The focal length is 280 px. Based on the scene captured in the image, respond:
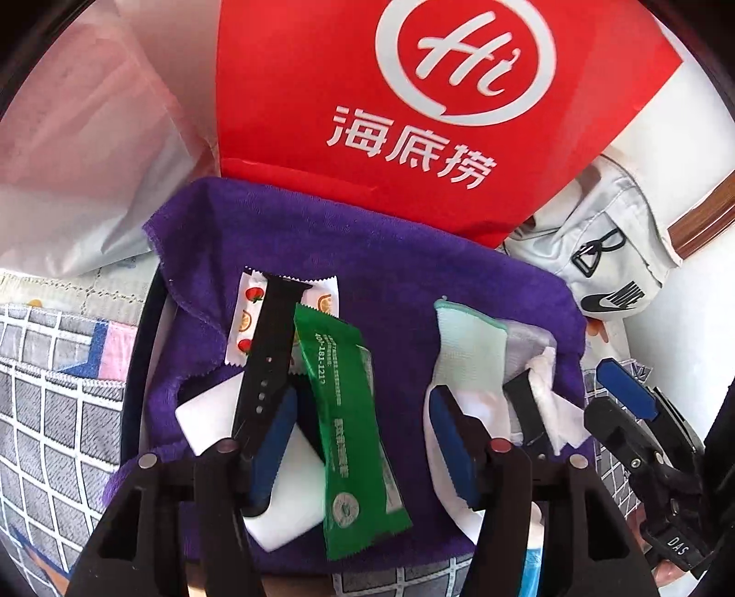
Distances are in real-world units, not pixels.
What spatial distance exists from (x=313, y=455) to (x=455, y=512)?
0.094m

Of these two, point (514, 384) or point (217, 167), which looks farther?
point (514, 384)

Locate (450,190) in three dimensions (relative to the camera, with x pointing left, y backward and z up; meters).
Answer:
(-0.055, -0.160, 0.082)

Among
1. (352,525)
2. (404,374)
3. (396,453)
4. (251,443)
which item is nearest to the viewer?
(251,443)

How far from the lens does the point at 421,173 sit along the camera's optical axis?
0.491 ft

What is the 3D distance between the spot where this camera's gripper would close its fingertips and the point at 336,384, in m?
0.014

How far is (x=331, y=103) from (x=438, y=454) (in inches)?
8.15

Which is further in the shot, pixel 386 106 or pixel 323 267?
pixel 323 267

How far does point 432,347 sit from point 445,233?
3.25 inches

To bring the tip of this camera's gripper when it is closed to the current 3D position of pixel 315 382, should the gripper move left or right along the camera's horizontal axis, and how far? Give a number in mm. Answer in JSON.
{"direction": "left", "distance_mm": 22}

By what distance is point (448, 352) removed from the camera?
179 mm

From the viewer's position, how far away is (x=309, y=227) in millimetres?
172

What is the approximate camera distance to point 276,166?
0.148m

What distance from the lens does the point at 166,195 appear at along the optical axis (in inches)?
5.19

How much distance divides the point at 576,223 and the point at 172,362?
320 mm

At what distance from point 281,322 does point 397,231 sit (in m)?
0.098

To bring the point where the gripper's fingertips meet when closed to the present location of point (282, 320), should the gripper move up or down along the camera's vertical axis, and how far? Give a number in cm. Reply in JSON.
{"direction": "up", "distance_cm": 3.4}

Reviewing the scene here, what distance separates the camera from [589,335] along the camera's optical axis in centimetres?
29.0

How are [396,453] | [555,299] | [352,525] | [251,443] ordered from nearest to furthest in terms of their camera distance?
[251,443]
[352,525]
[396,453]
[555,299]

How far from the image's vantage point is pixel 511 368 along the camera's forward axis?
202 millimetres

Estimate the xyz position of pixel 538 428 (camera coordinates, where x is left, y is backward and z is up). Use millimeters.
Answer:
(-145, -189, -91)

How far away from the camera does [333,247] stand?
0.182 m

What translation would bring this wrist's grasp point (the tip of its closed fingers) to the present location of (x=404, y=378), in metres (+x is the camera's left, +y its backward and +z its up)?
(-0.026, -0.047, -0.003)

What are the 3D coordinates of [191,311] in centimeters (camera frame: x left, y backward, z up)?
(9.4, -13.5, 0.4)

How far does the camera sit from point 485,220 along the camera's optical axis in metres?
0.183

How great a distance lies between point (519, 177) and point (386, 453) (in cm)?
19.1

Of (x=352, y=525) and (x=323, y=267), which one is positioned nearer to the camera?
(x=352, y=525)
